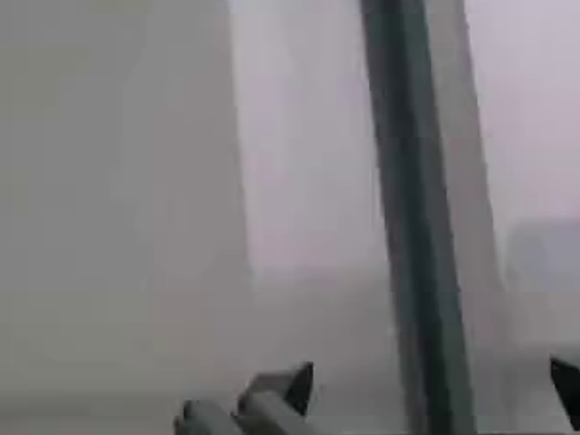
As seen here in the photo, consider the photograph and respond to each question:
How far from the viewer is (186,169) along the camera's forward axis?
112.3 cm

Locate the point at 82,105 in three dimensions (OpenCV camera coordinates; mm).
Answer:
(-374, -206, 1246)

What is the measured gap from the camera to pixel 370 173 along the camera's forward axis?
956 millimetres

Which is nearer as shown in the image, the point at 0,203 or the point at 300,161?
the point at 300,161

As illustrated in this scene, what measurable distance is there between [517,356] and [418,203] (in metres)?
0.26

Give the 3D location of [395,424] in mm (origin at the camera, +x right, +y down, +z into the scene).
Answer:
(155, 304, 911)

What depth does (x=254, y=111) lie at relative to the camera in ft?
3.48

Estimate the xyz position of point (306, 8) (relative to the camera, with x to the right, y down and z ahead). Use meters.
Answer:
(0.029, -0.332, 1.018)

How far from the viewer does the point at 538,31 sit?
0.83m

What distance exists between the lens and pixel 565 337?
793 millimetres

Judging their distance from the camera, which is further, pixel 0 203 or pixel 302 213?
pixel 0 203

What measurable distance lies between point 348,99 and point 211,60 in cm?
26.9

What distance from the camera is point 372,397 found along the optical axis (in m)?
0.93

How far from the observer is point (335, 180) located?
38.66 inches

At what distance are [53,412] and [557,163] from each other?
3.284 ft

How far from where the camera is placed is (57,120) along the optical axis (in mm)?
1277

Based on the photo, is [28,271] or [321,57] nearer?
[321,57]

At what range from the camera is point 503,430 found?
83.5 centimetres

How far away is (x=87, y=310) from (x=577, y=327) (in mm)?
855

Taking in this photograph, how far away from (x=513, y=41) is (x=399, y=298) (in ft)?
1.33

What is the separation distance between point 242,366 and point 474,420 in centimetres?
38.6
